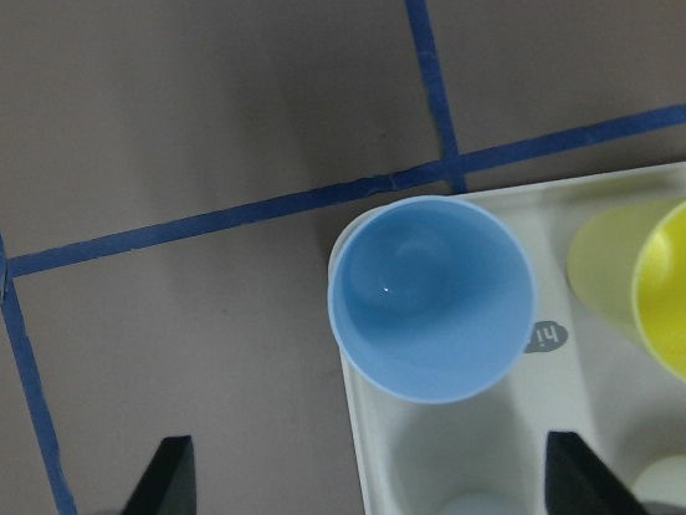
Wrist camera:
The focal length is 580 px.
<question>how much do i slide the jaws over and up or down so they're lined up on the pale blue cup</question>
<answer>Right 1.6 inches / up 0.6 inches.</answer>
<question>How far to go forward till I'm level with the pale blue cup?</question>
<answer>Approximately 5.1 inches.</answer>
